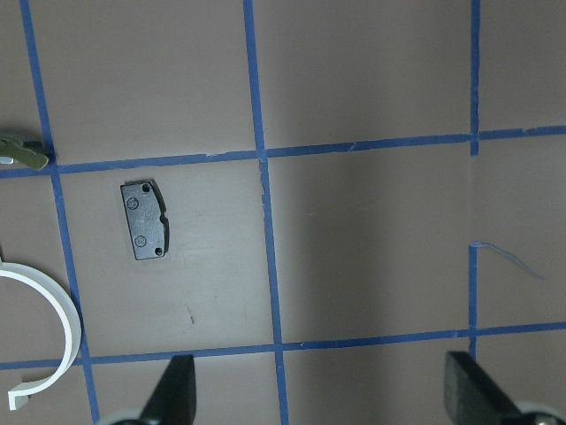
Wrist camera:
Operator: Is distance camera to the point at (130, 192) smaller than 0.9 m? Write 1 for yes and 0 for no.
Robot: 1
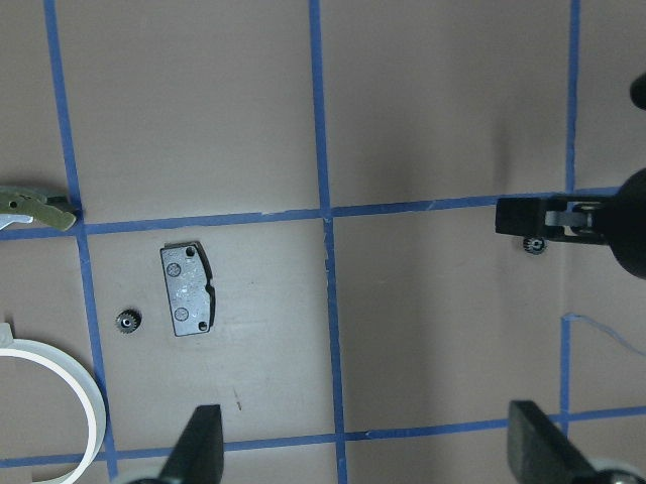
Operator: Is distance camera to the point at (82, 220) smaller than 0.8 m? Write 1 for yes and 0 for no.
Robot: 1
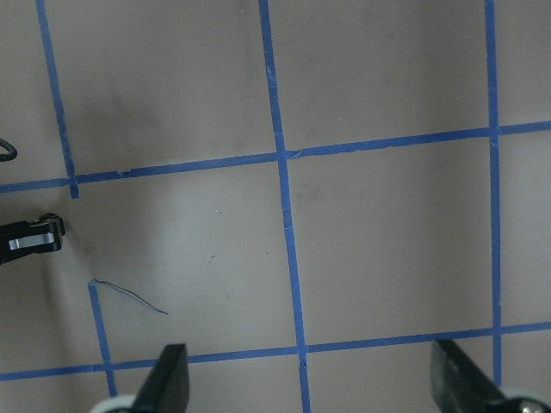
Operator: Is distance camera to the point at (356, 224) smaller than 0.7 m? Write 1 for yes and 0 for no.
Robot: 1
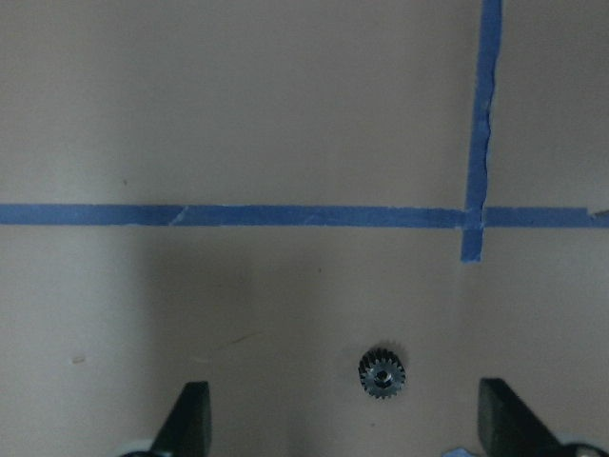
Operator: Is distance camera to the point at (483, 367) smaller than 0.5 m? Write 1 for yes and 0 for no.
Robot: 1
